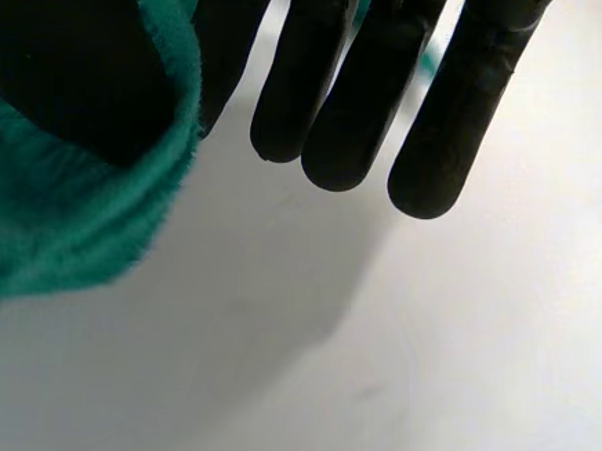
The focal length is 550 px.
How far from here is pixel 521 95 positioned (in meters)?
0.312

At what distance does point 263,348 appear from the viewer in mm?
151

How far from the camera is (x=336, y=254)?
7.13 inches

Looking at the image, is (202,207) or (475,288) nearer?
(202,207)

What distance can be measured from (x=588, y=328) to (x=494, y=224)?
54 millimetres

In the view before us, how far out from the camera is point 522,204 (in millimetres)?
253

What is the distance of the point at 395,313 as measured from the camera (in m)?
0.181

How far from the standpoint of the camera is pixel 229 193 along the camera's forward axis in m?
0.172

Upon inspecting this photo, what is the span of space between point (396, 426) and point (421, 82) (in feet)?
0.543

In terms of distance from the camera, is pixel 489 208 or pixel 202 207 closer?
pixel 202 207

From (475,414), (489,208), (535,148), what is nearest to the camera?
(475,414)

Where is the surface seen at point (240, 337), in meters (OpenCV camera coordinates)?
(-0.017, 0.031, 0.150)

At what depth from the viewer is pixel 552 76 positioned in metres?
0.350

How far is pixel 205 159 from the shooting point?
0.570ft

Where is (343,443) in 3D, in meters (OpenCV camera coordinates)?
(0.011, 0.058, 0.148)

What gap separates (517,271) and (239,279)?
124mm

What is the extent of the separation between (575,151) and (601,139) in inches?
1.55

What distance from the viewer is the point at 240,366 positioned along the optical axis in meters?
0.146

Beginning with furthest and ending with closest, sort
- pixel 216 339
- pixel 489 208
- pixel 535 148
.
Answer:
pixel 535 148 > pixel 489 208 > pixel 216 339

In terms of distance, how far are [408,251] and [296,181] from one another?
0.157 feet

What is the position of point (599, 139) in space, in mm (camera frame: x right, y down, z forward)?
(176, -51, 333)

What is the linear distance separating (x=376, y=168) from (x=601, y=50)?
0.318 metres

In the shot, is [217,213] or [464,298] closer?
[217,213]
